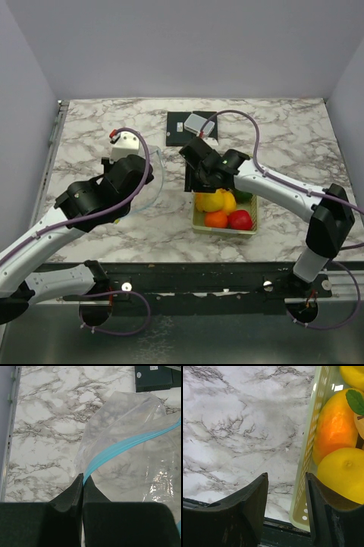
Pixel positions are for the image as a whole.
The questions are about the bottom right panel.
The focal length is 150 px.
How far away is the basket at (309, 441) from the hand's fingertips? That's about 6.8cm.
